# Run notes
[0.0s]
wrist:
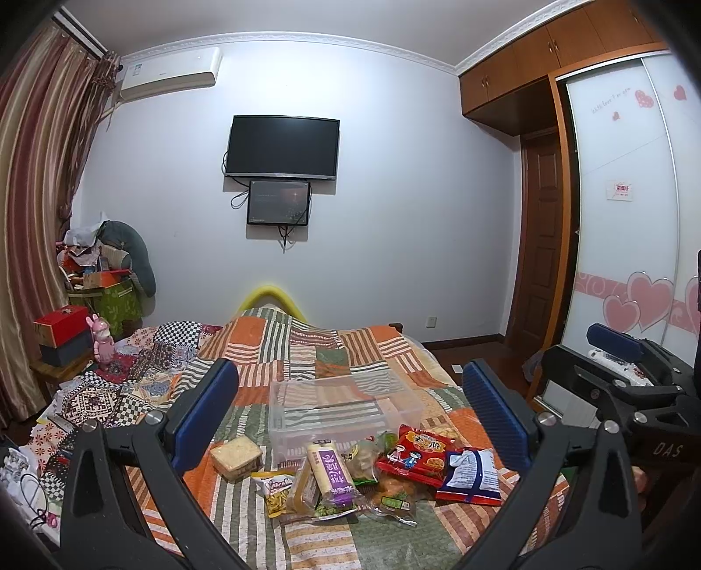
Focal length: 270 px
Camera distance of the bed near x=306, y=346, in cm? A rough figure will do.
Roughly 89cm.
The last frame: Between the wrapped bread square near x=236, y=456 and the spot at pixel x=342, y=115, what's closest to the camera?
The wrapped bread square near x=236, y=456.
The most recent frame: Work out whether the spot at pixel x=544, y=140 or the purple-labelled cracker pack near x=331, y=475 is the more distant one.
The spot at pixel x=544, y=140.
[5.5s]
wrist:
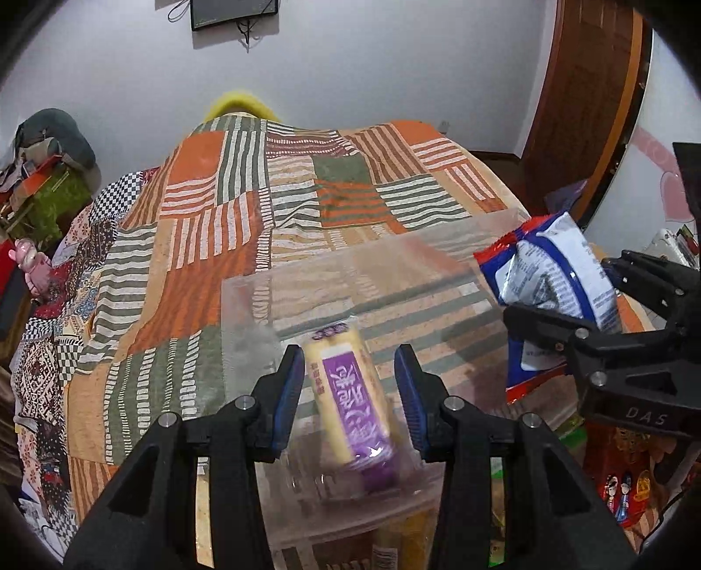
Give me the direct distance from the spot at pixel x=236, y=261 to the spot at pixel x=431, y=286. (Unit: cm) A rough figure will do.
Roughly 23cm.
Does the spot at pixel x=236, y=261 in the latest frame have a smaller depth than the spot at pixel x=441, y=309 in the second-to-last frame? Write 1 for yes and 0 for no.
1
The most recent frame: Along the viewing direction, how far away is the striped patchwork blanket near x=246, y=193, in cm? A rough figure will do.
Roughly 41cm.
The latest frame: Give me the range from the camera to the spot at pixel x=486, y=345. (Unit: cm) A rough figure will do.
Roughly 20cm.
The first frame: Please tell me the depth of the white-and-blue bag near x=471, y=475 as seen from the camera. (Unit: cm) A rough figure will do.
Roughly 26cm.
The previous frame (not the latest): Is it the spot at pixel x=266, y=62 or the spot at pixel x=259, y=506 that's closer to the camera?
The spot at pixel x=259, y=506.
